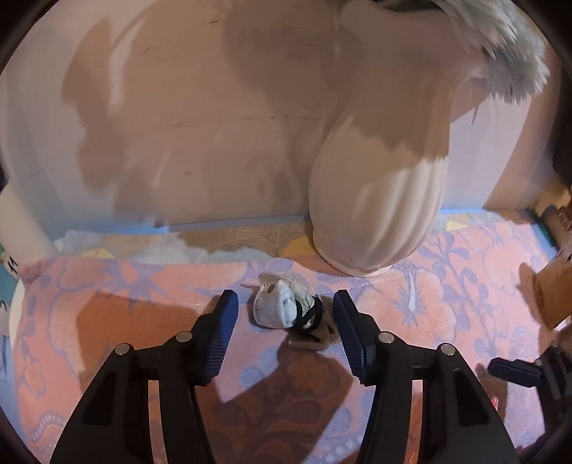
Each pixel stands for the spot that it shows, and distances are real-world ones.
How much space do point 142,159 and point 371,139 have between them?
158 mm

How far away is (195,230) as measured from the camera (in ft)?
0.599

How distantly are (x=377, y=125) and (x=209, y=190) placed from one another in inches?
5.33

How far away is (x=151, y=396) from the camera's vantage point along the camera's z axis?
0.268ft

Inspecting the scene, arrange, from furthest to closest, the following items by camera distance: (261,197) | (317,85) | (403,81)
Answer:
(261,197)
(317,85)
(403,81)

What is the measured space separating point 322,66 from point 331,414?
21.0 cm

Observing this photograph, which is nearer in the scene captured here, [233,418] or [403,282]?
[233,418]

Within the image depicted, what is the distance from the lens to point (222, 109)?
12.5 cm

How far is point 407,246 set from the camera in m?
0.116

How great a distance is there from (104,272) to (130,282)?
28mm

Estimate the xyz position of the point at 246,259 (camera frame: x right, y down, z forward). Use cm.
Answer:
(-2.7, 1.5, 15.8)

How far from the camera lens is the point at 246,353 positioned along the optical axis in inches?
4.31

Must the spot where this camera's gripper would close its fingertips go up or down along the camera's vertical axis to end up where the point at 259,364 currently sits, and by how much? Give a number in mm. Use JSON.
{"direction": "down", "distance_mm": 35}

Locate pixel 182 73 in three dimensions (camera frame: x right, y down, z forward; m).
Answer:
(-0.065, -0.105, 0.099)

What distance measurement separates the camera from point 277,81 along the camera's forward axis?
0.383 ft

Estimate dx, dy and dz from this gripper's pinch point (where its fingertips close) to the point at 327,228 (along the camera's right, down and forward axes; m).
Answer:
(0.027, -0.041, 0.002)

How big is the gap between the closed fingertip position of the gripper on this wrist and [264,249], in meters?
0.047

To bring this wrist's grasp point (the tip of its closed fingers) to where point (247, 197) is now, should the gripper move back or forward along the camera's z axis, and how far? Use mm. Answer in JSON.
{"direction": "forward", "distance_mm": 54}

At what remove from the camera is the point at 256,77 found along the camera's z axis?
0.370 feet

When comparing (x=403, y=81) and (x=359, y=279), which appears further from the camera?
(x=359, y=279)

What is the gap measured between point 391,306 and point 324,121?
5.51 inches

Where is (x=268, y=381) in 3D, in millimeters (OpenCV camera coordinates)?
(-8, 78, 101)

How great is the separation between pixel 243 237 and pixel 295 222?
0.047m

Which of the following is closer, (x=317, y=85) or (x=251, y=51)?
(x=251, y=51)

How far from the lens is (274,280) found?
112 mm

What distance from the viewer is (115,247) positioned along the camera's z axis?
14.7 centimetres

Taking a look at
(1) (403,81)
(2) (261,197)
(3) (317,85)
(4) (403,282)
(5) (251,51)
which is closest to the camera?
(1) (403,81)
